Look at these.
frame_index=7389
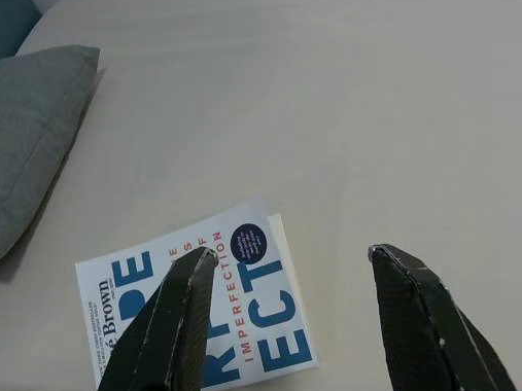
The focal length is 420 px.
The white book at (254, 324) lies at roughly 341 mm from the camera.
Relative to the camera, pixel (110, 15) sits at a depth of 811 mm.
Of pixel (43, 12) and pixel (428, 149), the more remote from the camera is pixel (43, 12).
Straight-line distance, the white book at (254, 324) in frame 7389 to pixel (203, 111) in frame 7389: 314 mm.
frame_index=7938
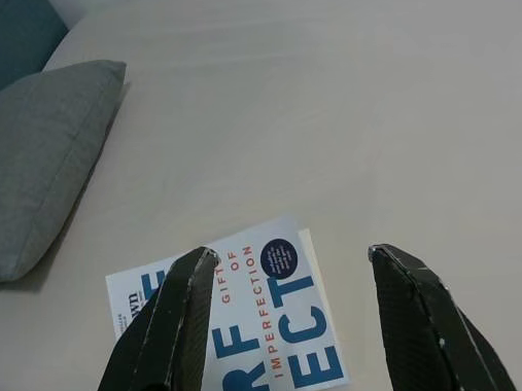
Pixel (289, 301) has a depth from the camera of 347 mm.
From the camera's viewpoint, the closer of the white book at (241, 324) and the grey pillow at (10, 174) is the white book.
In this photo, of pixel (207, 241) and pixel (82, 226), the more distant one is pixel (82, 226).
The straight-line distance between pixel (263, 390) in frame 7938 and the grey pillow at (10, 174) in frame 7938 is 398 mm.
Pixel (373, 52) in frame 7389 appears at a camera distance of 542 mm.
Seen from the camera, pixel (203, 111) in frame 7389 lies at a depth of 555 mm.
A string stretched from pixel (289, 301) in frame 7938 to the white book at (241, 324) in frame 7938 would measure 48 mm.
